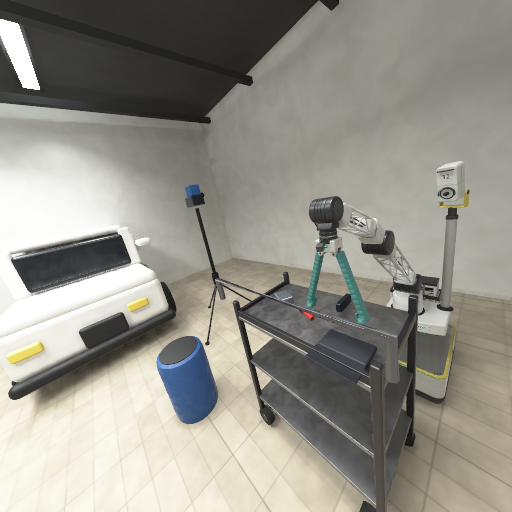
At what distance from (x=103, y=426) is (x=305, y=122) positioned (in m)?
4.488

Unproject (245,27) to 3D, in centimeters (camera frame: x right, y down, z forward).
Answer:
(-14.6, -318.7, 269.5)

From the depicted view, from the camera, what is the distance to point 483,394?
1354 mm

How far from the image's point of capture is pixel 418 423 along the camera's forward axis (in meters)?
1.272

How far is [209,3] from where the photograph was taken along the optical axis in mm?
2286

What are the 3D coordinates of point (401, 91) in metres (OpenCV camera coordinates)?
(1.684, -1.904, 2.236)

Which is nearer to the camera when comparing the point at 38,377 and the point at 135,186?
the point at 38,377

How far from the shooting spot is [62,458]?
1.498 m

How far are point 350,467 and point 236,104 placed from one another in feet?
17.591

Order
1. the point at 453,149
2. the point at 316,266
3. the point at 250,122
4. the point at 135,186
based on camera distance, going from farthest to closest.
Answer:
the point at 135,186, the point at 250,122, the point at 453,149, the point at 316,266

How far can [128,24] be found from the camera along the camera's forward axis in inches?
91.87

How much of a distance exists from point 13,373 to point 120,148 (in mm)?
4140

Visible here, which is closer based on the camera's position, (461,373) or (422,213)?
(461,373)

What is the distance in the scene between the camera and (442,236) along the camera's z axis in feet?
7.812

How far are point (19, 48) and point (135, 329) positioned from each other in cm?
361.4

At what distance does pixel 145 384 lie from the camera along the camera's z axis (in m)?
2.027

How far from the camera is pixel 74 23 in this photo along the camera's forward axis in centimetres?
200.5

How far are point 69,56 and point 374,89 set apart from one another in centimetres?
401.9

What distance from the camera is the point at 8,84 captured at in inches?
111.16

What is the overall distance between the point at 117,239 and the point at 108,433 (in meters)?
2.526

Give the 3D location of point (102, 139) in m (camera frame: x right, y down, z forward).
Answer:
(-3.119, -2.367, 3.926)

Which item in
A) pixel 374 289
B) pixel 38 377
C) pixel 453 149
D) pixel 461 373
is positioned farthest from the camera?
pixel 374 289
